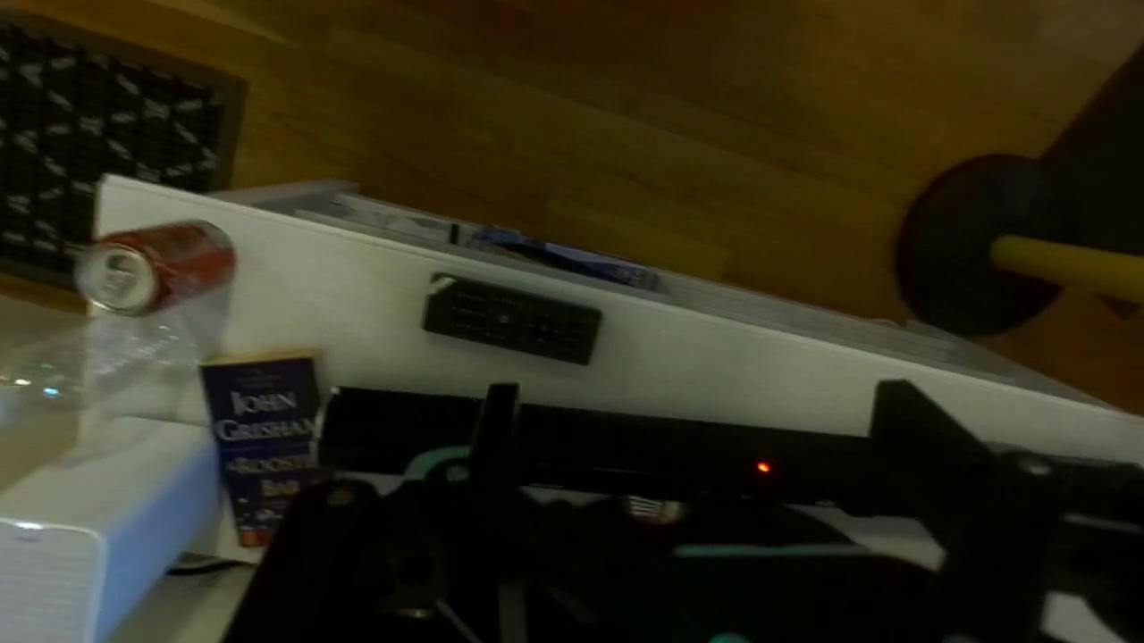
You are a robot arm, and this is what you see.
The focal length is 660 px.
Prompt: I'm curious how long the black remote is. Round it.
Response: 0.16 metres or so.

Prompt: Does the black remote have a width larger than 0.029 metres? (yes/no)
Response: yes

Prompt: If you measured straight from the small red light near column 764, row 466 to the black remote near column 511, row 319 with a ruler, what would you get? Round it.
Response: They're about 0.27 metres apart.

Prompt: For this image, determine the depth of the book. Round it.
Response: The camera is 0.62 metres from the book.

